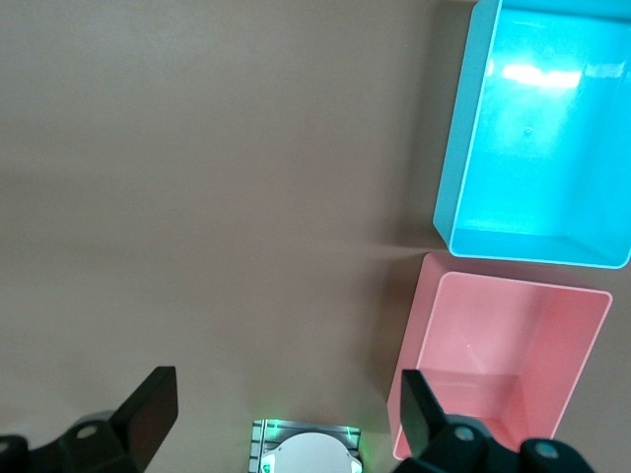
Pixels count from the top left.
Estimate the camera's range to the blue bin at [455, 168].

47.4 cm

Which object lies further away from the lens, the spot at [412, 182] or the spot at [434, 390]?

the spot at [434, 390]

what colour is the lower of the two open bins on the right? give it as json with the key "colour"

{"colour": "pink"}

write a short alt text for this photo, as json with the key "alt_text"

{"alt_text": "a gripper's view of a blue bin and a pink bin, both empty, on a plain greyish-beige surface"}

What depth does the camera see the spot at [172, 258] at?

55.1 cm

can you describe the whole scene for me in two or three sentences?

two empty open bins, one blue and one pink, sit next to each other on the right side of a plain greyish-beige surface. two black gripper fingers reach in from the bottom of the view. between them is a white rounded object in a metallic-looking frame with a green glow.

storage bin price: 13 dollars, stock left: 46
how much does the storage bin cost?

the storage bin costs 13 dollars.

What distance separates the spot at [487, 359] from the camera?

62.1 cm

